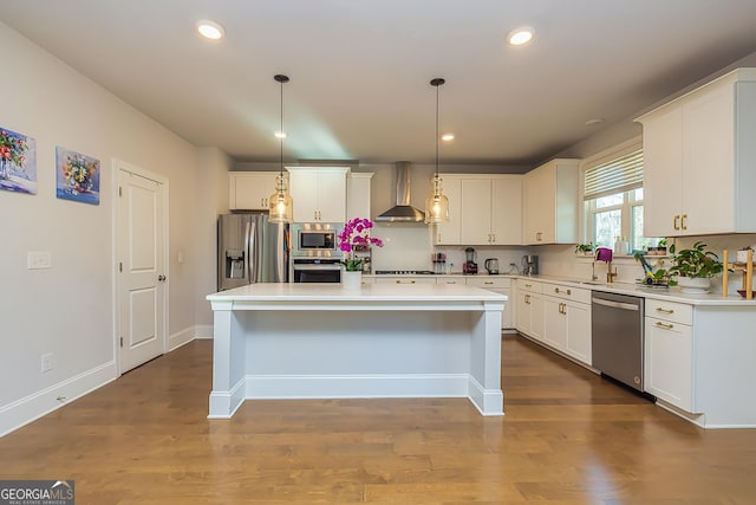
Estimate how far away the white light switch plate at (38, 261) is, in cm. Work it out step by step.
Opposite edges: (27, 260), (50, 260)
Actual span ≈ 17.0 cm
Span in pixels = 50 - 27 = 23 px
Focal length ≈ 350 px
Depth = focal length · actual span / span in pixels = 350 · 17.0 / 23 = 258.7 cm
